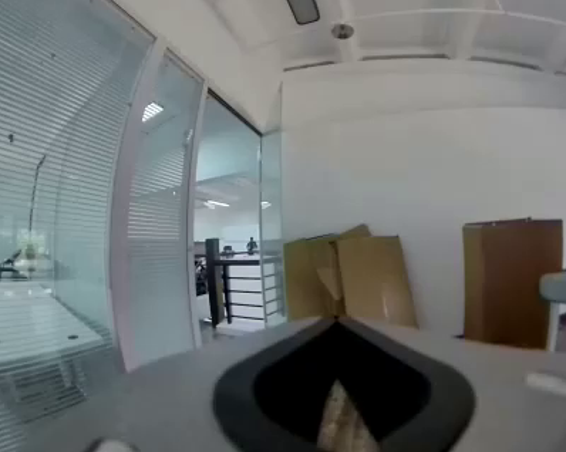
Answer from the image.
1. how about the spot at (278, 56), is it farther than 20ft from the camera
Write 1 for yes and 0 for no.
0
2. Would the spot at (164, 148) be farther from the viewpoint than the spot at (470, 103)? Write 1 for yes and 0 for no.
0
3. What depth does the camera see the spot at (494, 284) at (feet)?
3.3
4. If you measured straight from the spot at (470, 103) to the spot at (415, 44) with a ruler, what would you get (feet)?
3.2
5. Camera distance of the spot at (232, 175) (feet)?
5.5
